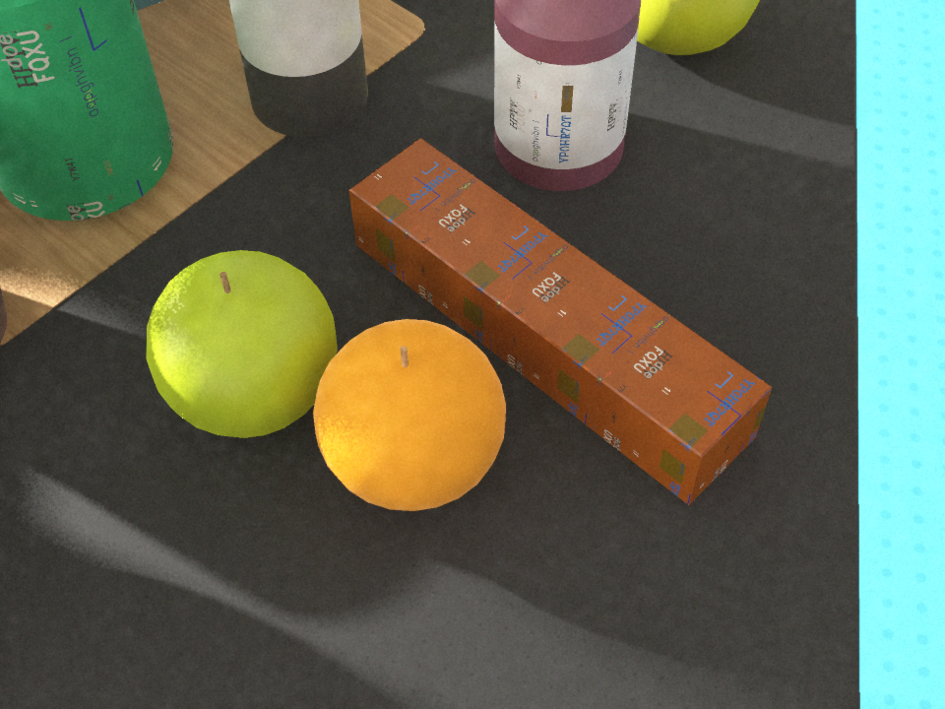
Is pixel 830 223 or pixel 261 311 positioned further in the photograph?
pixel 830 223

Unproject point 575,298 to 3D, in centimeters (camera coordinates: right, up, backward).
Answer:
(4.2, 2.3, -52.1)

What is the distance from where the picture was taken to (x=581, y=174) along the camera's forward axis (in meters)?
0.601

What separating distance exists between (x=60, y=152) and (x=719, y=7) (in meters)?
0.317

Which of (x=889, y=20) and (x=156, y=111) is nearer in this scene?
(x=156, y=111)

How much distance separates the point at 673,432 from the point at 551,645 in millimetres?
93

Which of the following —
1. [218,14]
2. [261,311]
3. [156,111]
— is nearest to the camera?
[261,311]

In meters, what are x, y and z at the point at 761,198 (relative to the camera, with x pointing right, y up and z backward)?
(0.138, 0.075, -0.604)

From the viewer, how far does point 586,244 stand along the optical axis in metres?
0.589

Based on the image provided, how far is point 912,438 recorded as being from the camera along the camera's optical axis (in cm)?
138.8

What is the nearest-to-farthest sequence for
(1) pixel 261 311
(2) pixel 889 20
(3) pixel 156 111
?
(1) pixel 261 311
(3) pixel 156 111
(2) pixel 889 20

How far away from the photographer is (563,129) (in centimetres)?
57.5

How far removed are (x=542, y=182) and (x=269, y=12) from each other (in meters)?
0.149

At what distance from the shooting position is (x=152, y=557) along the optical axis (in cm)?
49.9

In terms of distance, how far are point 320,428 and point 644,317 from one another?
0.140 meters

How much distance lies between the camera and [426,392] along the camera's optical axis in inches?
18.19

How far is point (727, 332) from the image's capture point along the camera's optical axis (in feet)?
1.835

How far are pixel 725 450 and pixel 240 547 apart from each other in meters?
0.196

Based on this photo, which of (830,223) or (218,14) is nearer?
(830,223)

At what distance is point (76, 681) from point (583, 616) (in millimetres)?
191

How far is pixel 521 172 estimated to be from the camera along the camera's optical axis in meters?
0.608

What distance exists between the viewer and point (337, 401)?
470 millimetres

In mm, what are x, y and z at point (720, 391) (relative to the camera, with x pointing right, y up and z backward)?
(97, -14, -494)
